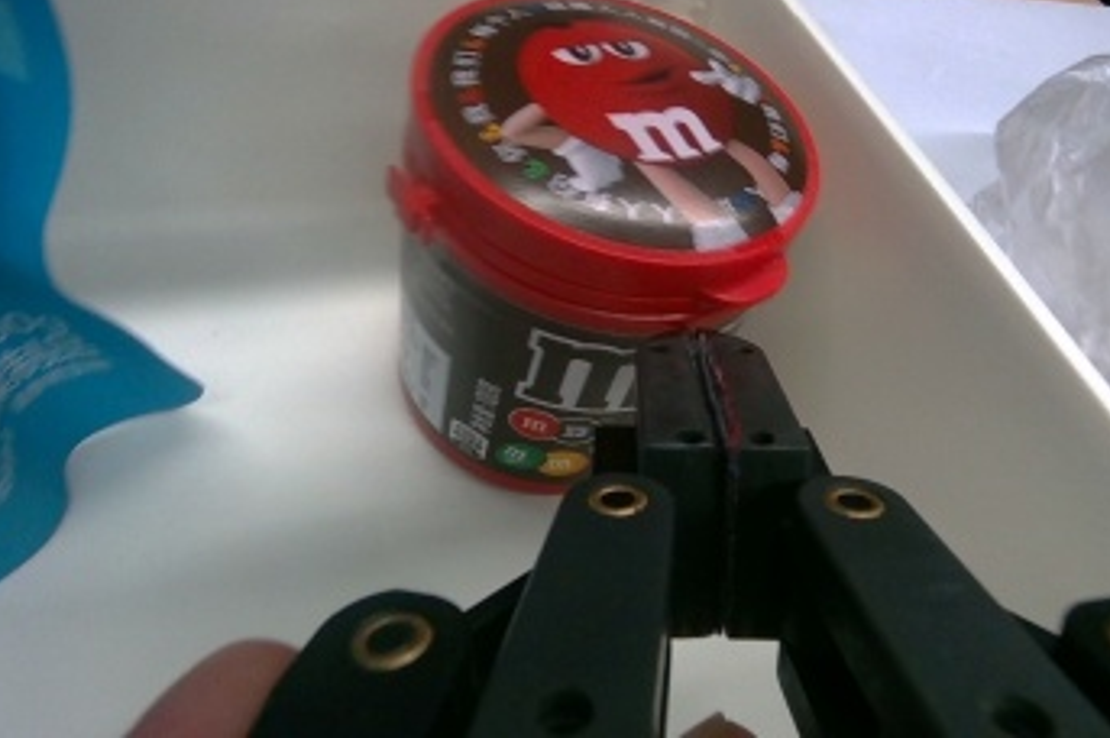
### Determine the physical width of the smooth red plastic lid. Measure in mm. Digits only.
58

